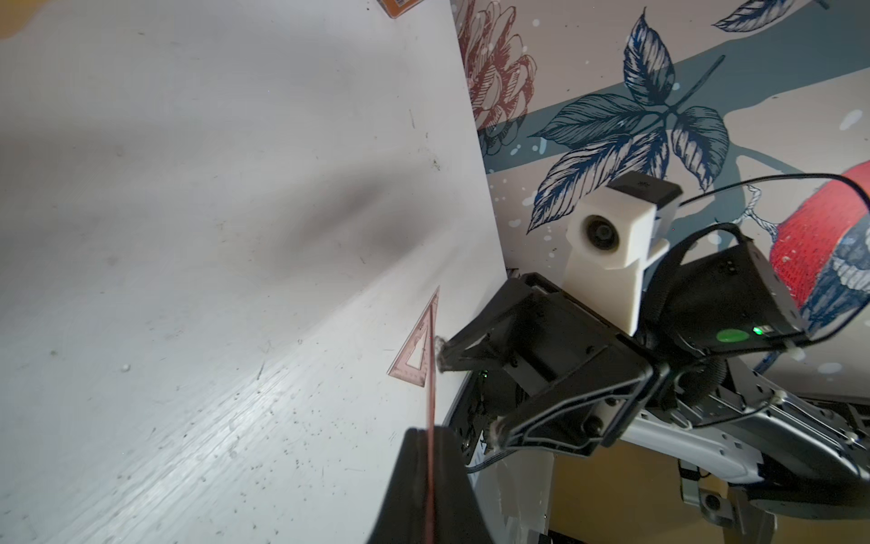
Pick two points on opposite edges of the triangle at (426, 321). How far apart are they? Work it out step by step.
Real size ≈ 12.1 cm
Opposite edges: (405, 380), (439, 286)
Size in pixels = √((439 − 405)² + (380 − 286)²) = 100 px
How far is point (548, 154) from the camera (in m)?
0.60
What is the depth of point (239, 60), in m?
0.20
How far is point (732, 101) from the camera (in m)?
0.46
